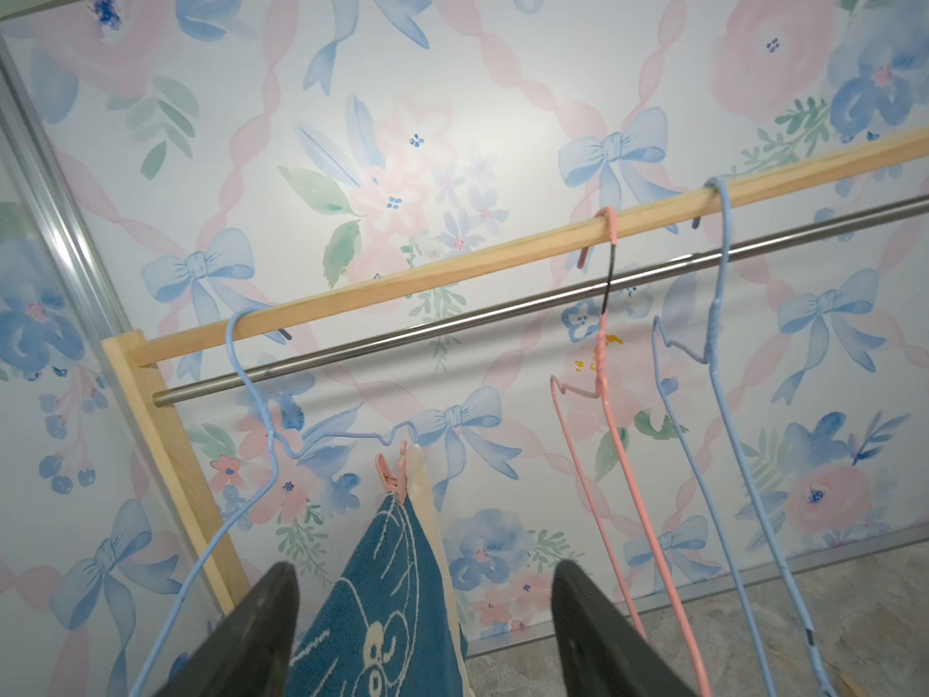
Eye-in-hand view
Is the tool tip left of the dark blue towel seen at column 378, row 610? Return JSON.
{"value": false}
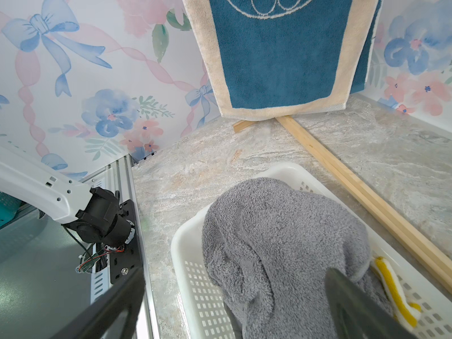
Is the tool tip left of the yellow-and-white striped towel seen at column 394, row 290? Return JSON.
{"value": true}
